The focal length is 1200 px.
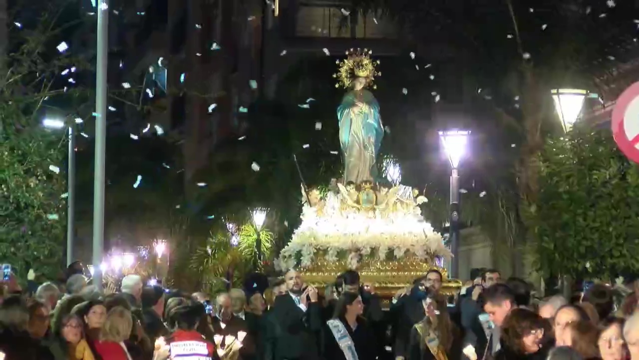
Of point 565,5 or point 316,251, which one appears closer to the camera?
point 316,251

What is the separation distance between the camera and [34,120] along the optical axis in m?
17.2

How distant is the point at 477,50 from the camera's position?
995 inches

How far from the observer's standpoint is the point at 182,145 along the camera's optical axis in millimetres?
47906

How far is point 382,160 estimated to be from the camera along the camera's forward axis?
31.3 metres

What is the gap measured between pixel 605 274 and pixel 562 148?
1374 mm

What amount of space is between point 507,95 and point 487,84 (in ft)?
1.71

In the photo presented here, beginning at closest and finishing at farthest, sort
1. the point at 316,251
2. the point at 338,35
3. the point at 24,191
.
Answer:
the point at 24,191 → the point at 316,251 → the point at 338,35

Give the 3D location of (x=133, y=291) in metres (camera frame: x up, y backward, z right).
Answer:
(-1.13, -12.15, -1.90)

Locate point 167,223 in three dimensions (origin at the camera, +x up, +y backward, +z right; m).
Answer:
(-1.37, -37.94, -4.81)

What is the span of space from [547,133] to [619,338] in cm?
1703

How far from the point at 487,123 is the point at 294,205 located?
9509mm

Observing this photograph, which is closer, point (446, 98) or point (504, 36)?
point (504, 36)

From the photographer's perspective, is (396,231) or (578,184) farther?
(396,231)

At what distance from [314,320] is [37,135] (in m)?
7.10

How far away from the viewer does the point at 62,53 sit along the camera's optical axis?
1841cm

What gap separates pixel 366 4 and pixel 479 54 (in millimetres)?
3002

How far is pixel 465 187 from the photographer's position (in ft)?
95.9

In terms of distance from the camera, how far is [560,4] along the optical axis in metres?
23.1

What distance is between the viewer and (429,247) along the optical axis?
64.5ft

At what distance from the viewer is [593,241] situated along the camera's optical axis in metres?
11.2

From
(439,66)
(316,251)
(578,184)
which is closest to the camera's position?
(578,184)

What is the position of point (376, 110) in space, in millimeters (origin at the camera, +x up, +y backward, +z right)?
(1279, -21953, 1041)
